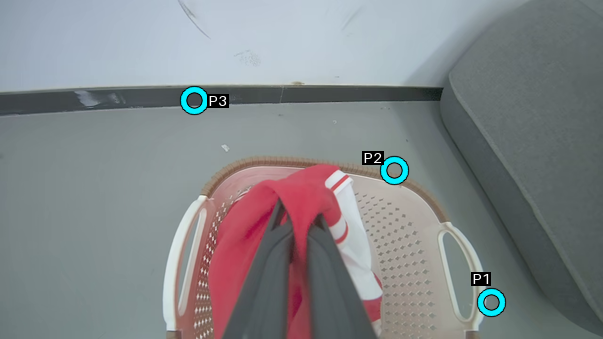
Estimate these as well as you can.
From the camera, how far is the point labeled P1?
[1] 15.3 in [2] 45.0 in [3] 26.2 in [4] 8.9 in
1
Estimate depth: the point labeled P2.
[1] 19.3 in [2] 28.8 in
1
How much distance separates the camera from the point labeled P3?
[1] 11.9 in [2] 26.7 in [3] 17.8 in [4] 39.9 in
3
